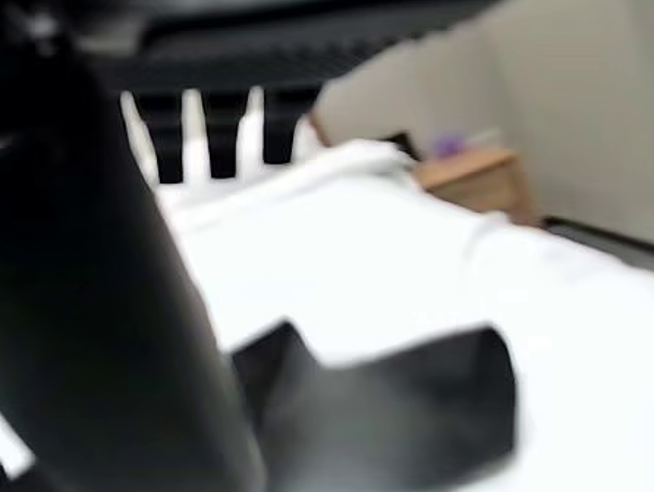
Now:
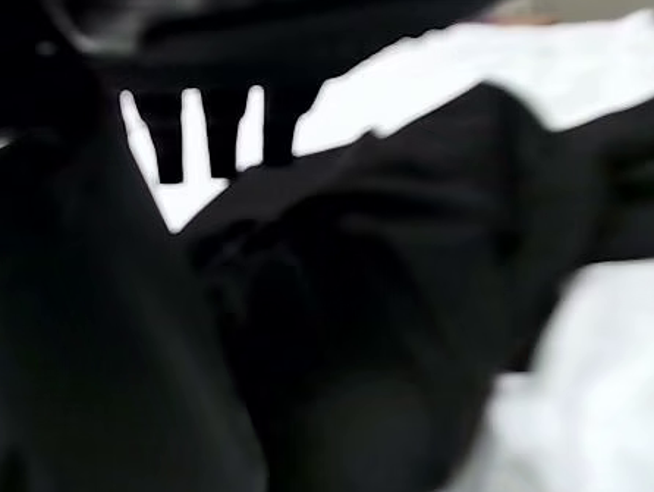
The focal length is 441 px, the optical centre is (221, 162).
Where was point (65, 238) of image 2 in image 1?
on the gripper
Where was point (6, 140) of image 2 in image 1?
on the gripper
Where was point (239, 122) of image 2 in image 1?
on the gripper
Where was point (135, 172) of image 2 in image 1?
on the gripper
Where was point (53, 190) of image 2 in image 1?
on the gripper
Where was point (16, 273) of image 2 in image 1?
on the gripper
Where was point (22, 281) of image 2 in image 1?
on the gripper
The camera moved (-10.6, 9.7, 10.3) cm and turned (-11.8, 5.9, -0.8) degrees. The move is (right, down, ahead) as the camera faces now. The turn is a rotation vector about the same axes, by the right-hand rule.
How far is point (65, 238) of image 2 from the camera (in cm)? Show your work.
Same point in image 1: it moves with the camera, so can't triangulate
Estimated depth ≈ 6.5 cm
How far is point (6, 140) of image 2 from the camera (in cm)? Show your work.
Same point in image 1: it moves with the camera, so can't triangulate
Estimated depth ≈ 6.2 cm
